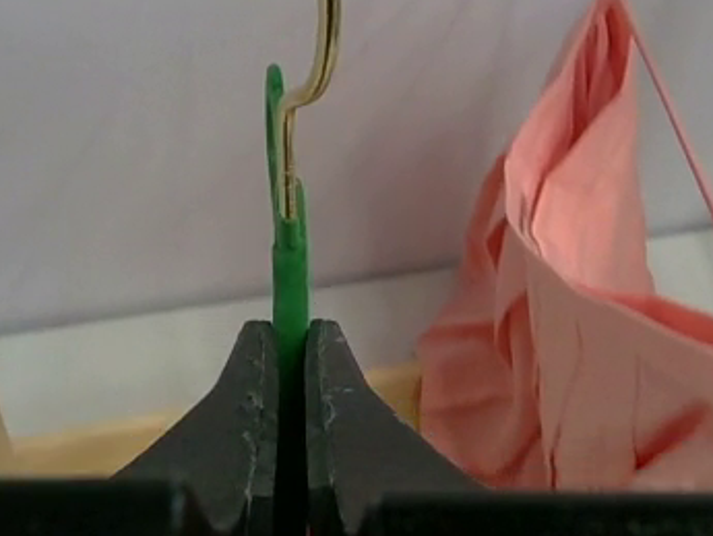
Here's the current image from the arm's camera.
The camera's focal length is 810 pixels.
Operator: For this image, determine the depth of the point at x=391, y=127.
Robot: Approximately 66.9cm
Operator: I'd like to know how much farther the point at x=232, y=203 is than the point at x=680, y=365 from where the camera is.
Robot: Approximately 32.3cm
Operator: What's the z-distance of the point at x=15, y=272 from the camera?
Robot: Approximately 66.7cm
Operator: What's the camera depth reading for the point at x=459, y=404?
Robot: Approximately 66.8cm
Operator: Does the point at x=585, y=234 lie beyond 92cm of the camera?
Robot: No
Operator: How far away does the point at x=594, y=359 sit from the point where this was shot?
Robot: Approximately 41.4cm
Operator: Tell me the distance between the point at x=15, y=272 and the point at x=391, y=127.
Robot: Approximately 34.2cm
